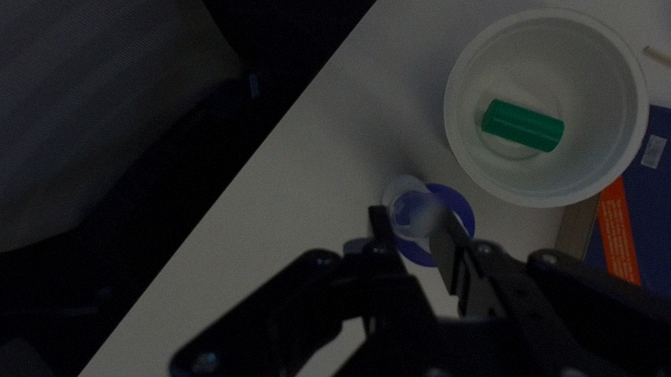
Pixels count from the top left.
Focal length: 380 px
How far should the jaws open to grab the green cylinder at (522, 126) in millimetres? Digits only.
30

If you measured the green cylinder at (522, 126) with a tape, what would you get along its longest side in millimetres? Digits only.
67

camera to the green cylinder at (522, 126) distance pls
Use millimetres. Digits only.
333

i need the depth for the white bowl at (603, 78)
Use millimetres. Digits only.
324

